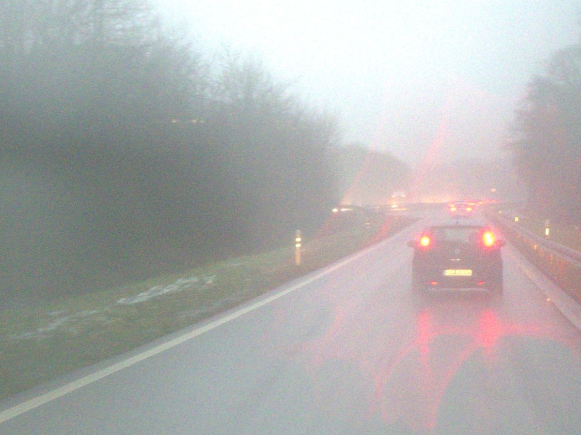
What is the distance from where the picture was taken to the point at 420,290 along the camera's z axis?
2965 cm

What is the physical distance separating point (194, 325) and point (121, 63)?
71.8 feet

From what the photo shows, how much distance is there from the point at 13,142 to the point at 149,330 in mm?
15491

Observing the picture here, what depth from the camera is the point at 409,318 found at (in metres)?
29.4

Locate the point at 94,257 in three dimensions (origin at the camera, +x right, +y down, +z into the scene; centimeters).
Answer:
(-535, 109, 4515)

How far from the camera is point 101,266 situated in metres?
44.5

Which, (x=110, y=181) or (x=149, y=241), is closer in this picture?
(x=110, y=181)

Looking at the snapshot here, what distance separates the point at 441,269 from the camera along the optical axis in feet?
97.1

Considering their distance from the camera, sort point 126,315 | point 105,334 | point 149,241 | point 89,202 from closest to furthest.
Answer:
point 105,334, point 126,315, point 89,202, point 149,241

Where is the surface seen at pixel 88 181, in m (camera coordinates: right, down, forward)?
(-5.52, -0.98, 45.40)

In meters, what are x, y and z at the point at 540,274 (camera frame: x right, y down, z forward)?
(4.44, 1.00, 29.59)

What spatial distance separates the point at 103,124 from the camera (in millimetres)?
44649

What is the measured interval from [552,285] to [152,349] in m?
11.6

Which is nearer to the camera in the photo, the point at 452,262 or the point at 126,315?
the point at 126,315

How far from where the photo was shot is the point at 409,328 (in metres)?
29.8

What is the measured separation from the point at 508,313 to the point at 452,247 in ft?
5.01

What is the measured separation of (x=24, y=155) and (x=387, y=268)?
11452mm

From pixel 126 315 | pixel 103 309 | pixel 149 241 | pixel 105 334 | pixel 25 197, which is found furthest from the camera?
pixel 149 241

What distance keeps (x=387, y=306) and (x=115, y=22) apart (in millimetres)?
18088

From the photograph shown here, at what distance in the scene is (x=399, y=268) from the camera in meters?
29.9

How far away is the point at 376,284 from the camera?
2969cm

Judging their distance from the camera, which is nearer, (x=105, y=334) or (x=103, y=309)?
(x=105, y=334)

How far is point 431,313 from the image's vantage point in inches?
1166
